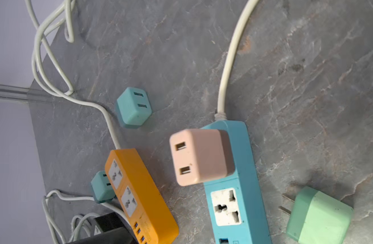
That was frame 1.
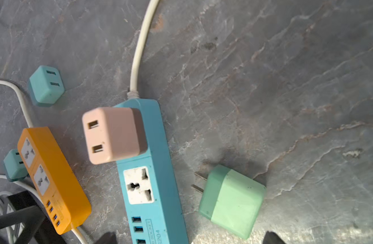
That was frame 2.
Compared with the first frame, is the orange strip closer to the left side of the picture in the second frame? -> Yes.
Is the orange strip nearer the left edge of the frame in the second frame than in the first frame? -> Yes.
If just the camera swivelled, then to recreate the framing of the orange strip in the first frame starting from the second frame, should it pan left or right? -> Left.
